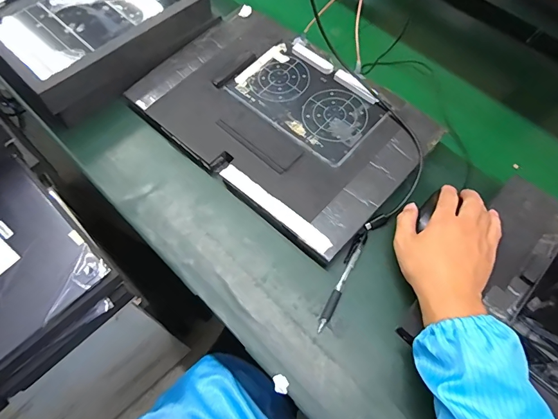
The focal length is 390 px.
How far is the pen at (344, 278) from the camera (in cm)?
47.6
